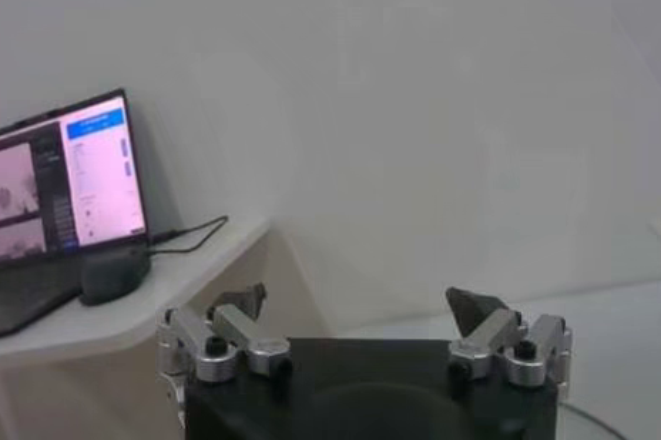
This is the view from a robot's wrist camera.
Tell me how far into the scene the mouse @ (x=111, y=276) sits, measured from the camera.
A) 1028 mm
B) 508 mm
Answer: B)
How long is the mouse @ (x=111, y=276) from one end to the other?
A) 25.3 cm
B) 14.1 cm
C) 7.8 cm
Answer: C)
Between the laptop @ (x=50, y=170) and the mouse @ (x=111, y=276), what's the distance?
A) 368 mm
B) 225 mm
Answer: A)
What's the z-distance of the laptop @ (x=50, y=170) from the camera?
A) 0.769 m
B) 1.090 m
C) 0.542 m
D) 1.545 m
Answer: A)
